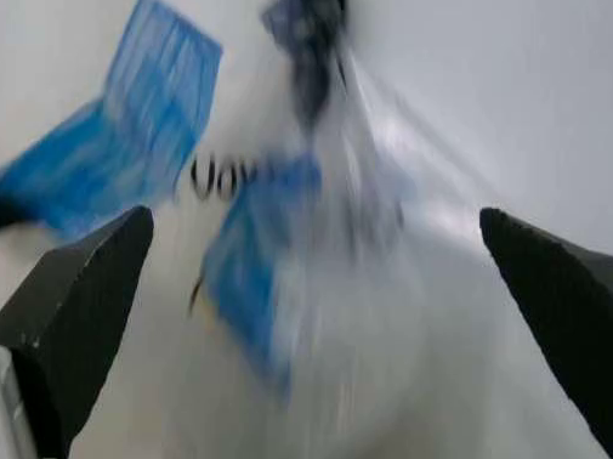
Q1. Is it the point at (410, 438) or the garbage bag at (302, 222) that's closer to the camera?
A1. point at (410, 438)

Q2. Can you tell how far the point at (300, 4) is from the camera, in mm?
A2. 288

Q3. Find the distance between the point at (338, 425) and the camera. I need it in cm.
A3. 30.0

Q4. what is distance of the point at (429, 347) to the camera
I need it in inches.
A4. 9.9

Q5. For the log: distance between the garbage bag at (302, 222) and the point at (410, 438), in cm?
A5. 13.8

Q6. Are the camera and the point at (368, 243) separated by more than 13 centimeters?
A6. yes

